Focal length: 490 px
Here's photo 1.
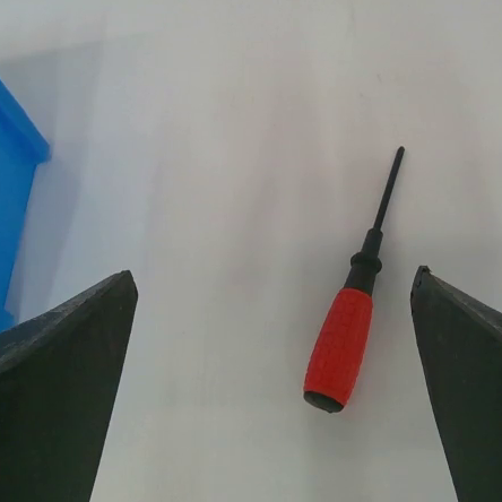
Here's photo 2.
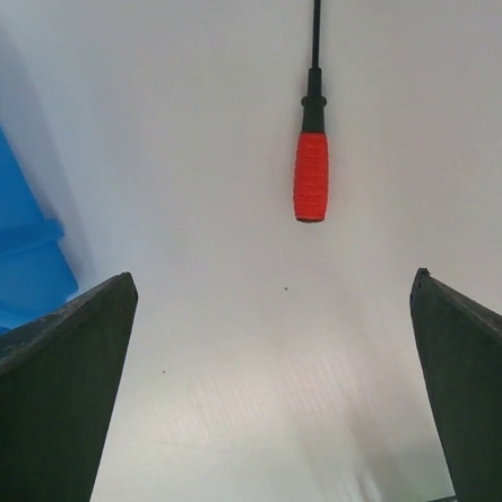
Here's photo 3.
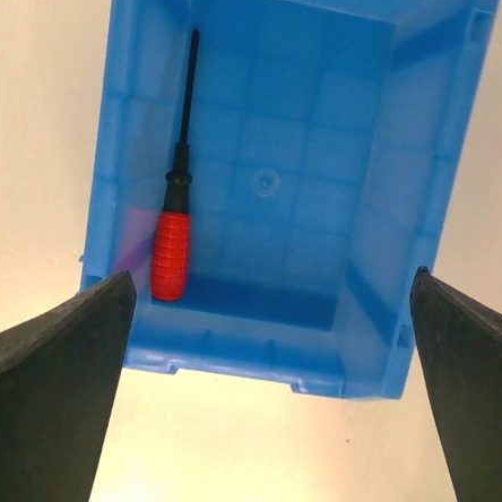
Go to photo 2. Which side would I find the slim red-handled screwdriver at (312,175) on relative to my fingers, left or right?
right
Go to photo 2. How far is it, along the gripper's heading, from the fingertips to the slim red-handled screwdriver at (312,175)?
around 141 mm
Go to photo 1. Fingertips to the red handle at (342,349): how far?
around 86 mm
